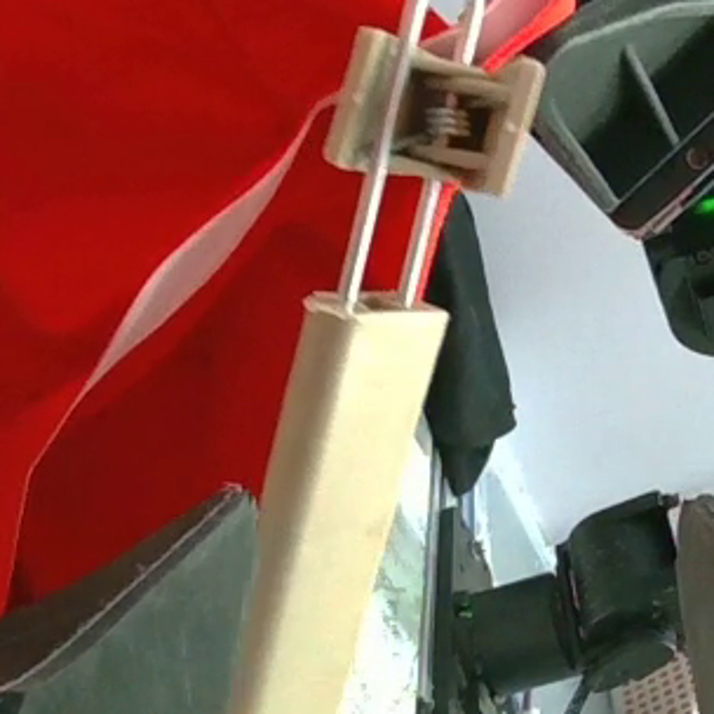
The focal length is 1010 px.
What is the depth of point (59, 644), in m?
0.087
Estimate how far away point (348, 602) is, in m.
0.186
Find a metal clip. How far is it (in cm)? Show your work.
Location: (430, 118)
Endpoints: (333, 114), (516, 167)
Apparent span = √((516 − 333)² + (167 − 114)²) = 191 px
Actual span ≈ 3.0 cm
Depth = focal length × actual span / apparent span = 1010 × 3.0 / 191 = 15.9 cm
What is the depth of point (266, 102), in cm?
20.6
